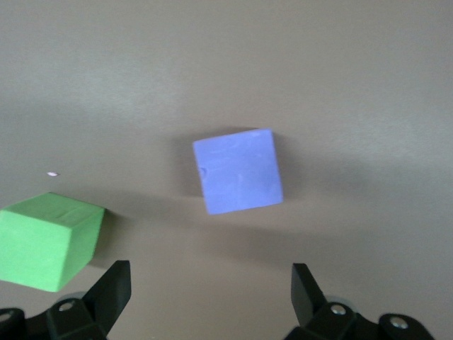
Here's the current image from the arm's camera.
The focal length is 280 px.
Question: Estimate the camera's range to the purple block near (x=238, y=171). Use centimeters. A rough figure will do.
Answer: The depth is 21 centimetres.

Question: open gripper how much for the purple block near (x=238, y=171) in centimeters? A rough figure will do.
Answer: 6 centimetres wide.

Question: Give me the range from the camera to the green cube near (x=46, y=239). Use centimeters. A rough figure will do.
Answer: Around 22 centimetres.

